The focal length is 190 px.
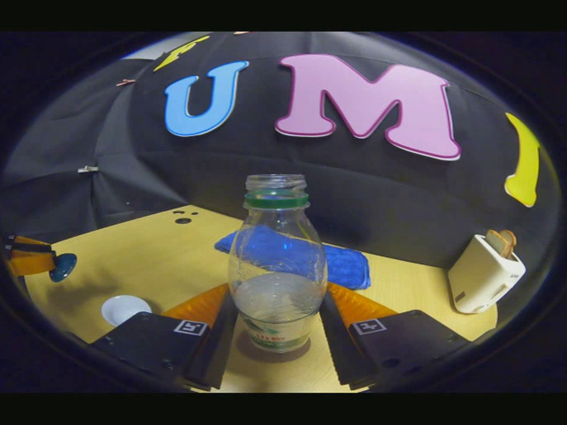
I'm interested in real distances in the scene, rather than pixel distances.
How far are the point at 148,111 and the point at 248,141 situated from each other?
0.381 meters

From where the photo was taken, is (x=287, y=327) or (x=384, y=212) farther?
(x=384, y=212)

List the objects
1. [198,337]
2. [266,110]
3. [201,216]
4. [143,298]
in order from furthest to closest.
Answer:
1. [201,216]
2. [266,110]
3. [143,298]
4. [198,337]

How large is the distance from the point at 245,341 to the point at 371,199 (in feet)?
1.236

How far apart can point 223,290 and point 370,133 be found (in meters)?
0.369

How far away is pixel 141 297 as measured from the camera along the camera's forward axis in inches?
8.65

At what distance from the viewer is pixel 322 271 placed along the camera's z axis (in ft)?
0.341

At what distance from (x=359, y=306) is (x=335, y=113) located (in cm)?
36.6

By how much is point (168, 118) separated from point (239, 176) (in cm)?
33.6

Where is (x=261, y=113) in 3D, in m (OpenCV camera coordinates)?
(-0.048, -0.260, 0.375)

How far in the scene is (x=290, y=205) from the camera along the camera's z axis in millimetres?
92

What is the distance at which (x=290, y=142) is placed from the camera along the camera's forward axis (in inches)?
15.10

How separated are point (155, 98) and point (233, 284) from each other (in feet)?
2.215

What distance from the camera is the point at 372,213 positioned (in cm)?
38.5

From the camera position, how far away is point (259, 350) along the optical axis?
0.179 m

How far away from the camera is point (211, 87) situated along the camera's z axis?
37.0 cm

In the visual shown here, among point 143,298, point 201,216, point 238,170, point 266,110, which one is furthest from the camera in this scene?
point 201,216

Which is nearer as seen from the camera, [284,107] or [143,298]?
[143,298]

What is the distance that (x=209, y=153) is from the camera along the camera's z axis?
0.470m

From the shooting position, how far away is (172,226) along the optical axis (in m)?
0.510

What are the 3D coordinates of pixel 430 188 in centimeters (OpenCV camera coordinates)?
(30.4, -6.0, 29.4)

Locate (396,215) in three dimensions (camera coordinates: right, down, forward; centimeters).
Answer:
(25.0, 0.7, 36.0)

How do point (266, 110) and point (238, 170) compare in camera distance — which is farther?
point (238, 170)
